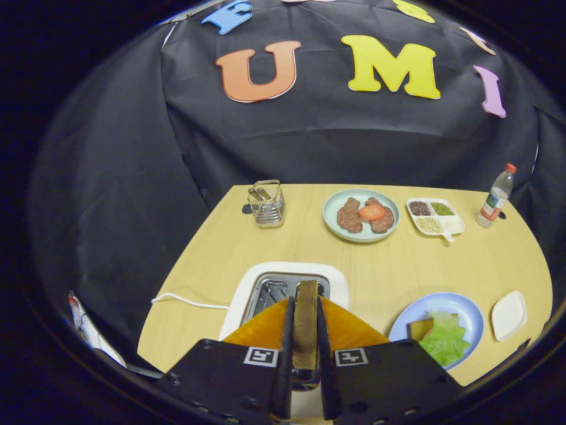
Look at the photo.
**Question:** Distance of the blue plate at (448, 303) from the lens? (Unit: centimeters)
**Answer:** Its depth is about 20.0 cm.

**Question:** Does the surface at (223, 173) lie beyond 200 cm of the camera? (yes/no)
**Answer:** No

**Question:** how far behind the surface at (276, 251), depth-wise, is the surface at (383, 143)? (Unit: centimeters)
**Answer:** Depth difference is 16.4 cm.

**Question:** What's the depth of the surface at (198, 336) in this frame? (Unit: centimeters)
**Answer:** That's 24.9 cm.

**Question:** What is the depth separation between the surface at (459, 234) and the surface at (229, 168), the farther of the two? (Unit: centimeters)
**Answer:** Roughly 45.1 cm.

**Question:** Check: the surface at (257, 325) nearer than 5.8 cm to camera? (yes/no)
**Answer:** No

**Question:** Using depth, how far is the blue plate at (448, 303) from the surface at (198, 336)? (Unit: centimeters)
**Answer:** Somewhere around 46.7 cm.

